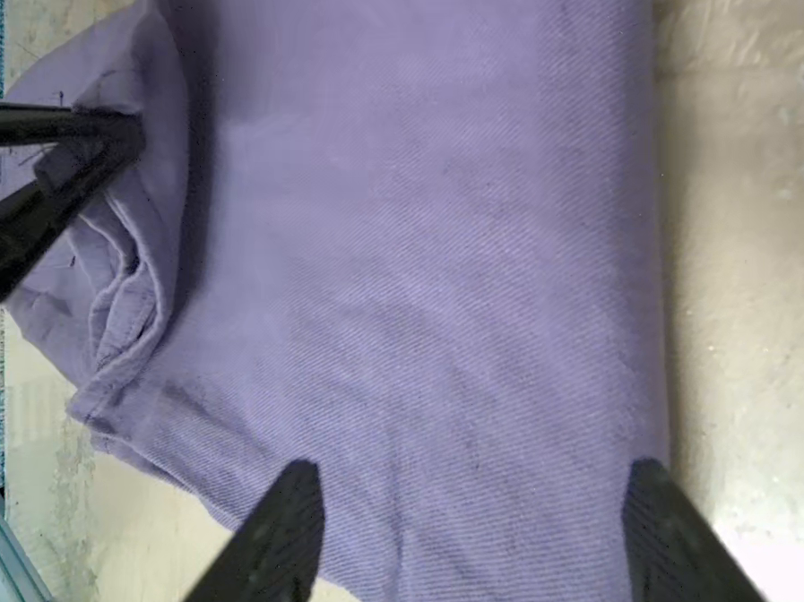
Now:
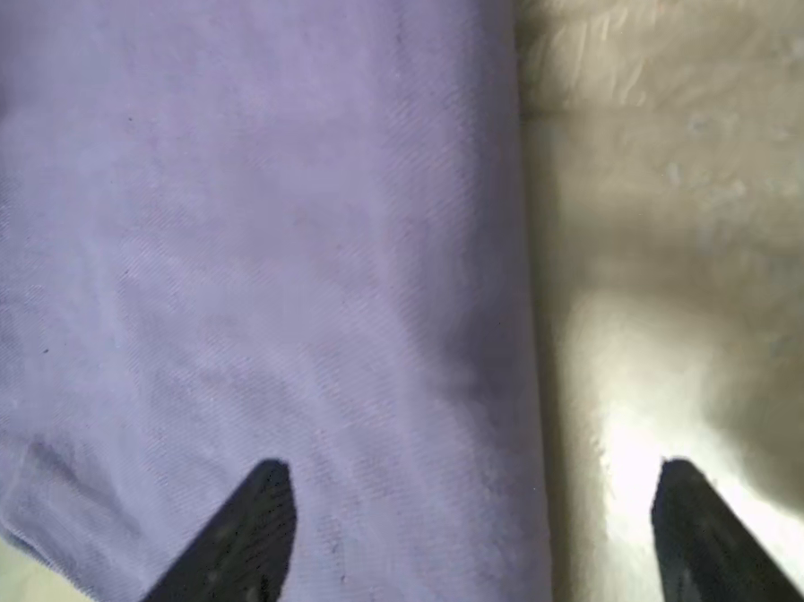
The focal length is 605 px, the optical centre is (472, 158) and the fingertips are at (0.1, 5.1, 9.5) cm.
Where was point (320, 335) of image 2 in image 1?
[464, 262]
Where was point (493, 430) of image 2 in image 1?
[630, 317]
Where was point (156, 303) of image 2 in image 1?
[299, 251]
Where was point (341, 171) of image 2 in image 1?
[495, 120]
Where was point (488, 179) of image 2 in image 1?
[633, 116]
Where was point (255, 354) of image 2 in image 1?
[395, 287]
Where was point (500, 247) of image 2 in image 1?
[640, 171]
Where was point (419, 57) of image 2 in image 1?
[581, 20]
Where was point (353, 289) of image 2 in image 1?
[502, 217]
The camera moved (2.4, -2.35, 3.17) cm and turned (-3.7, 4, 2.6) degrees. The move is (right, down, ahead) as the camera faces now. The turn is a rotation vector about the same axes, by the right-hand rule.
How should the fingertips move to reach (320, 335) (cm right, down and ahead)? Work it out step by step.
Match in image 1: (464, 262)
Lens distortion: small
Without the rotation = (464, 262) rotated by (3.7, -4, -2.6) degrees = (426, 224)
Disparity in y = 224 − 335 = -111 px
Pixels from centre = 224 − 158 = 66 px
Depth = (focal length × move down − pixels from centre × move ahead) ÷ disparity = (605 × (-2.35) − 66 × 3.17) ÷ (-111) = (-1421.75 − 209.22) ÷ (-111) = -1630.97 ÷ (-111) = 14.7 cm
Right of the camera ≈ -3.7 cm
Down from the camera ≈ 4.0 cm
Offset = (right, down, depth) − fingertips = (-3.7, 4.0, 14.7) − (0.1, 5.1, 9.5) = (-3.8, -1.1, 5.2) cm
Between the fingers? no
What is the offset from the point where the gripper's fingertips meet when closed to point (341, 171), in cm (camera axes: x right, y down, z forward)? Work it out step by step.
Match in image 1: (495, 120)
Lens distortion: small
Without the rotation = (495, 120) rotated by (3.7, -4, -2.6) degrees = (450, 81)
Disparity in x = 450 − 341 = 109 px
Pixels from centre = 450 − 472 = -22 px
Depth = (focal length × move right − pixels from centre × move ahead) ÷ disparity = (605 × 2.4 − (-22) × 3.17) ÷ 109 = (1452 − (-69.74)) ÷ 109 = 1521.74 ÷ 109 = 14.0 cm
Right of the camera = (x − centre x) × depth ÷ focal length = (341 − 472) × 14.0 ÷ 605 = -3.0 cm
Down from the camera = (y − centre y) × depth ÷ focal length = (171 − 158) × 14.0 ÷ 605 = 0.3 cm
Offset = (right, down, depth) − fingertips = (-3.0, 0.3, 14.0) − (0.1, 5.1, 9.5) = (-3.1, -4.8, 4.5) cm
Between the fingers? no
